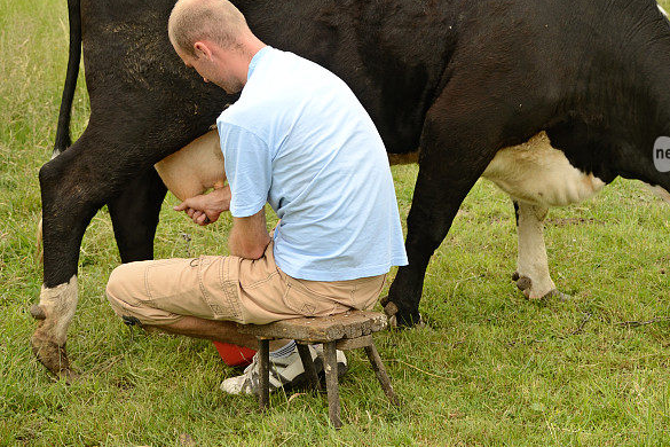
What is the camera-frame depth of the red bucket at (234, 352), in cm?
458.6
